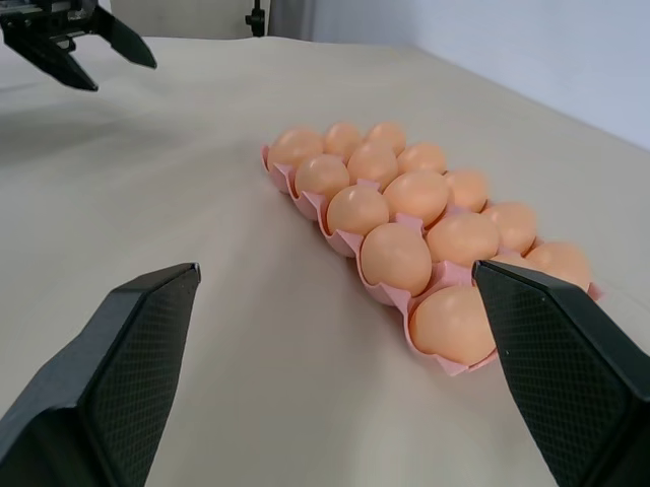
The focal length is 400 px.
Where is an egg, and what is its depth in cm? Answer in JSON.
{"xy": [396, 259], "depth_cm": 22.7}
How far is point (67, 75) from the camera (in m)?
0.31
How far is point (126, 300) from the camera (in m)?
0.07
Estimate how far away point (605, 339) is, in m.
0.06
